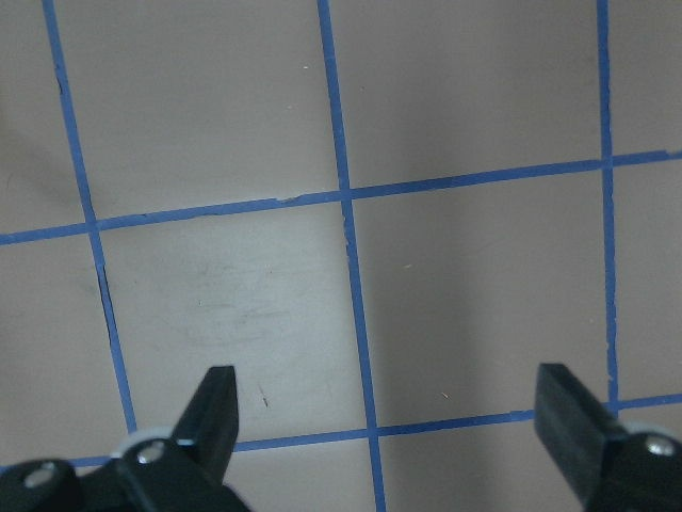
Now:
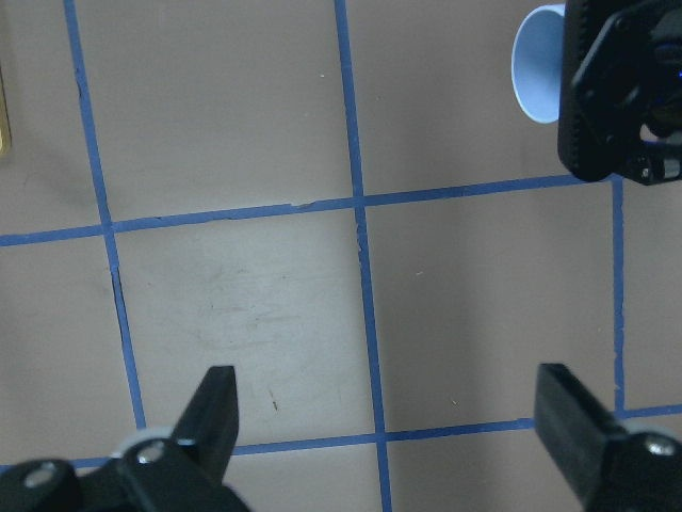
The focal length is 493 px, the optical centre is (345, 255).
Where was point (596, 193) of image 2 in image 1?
[586, 181]
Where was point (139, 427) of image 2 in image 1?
[129, 426]
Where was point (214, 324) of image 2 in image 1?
[202, 322]
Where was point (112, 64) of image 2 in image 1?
[92, 60]
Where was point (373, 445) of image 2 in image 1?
[365, 440]
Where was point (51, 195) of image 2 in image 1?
[34, 194]
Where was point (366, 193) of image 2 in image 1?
[352, 186]
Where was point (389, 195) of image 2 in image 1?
[376, 188]
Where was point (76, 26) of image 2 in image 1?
[54, 21]
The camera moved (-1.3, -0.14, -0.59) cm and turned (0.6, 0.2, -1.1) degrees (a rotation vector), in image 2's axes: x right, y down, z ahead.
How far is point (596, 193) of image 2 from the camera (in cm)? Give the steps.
Same point in image 1: (586, 181)
Lens distortion: small
Corrected for the turn = (586, 181) rotated by (-0.6, -0.2, 1.1) degrees = (585, 191)
Disparity in x = 585 - 596 = -11 px
Pixels from centre = 585 - 345 = 240 px
Depth = (focal length * move right - pixels from centre * move ahead) / disparity = (493 * (-1.3) - 240 * (-0.59)) / (-11) = (-640.9 - (-141.6)) / (-11) = -499.3 / (-11) = 45.4 cm
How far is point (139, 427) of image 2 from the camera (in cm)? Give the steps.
Same point in image 1: (129, 426)
Lens distortion: small
Corrected for the turn = (129, 426) rotated by (-0.6, -0.2, 1.1) degrees = (123, 428)
Disparity in x = 123 - 139 = -16 px
Pixels from centre = 123 - 345 = -222 px
Depth = (focal length * move right - pixels from centre * move ahead) / disparity = (493 * (-1.3) - (-222) * (-0.59)) / (-16) = (-640.9 - 130.98) / (-16) = -771.88 / (-16) = 48.2 cm
